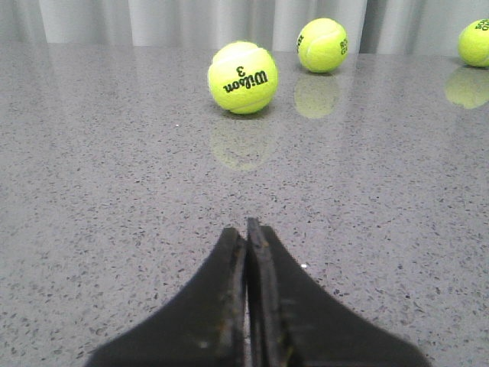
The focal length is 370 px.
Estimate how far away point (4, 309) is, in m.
0.170
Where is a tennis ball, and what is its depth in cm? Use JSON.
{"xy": [242, 76], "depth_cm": 34.3}
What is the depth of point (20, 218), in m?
0.227
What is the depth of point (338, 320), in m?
0.069
